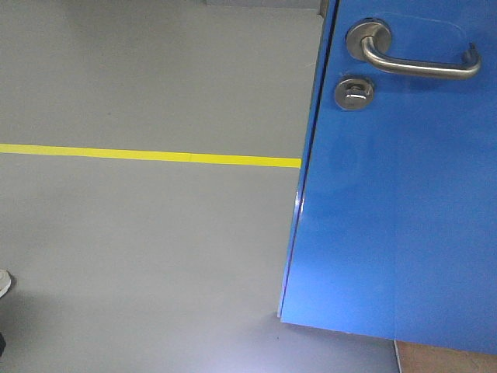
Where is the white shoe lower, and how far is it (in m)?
(5, 280), 1.316 m
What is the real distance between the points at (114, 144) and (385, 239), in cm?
141.5
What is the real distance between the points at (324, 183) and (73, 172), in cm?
139.6
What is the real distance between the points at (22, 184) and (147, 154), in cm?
55.3
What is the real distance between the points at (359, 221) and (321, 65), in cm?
35.4
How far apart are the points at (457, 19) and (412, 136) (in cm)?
18.6
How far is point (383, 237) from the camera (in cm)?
80.2
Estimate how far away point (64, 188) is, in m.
1.68
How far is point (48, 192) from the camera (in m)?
1.64
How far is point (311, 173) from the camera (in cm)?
68.8
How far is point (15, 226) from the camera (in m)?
1.55
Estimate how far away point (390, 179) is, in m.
0.67
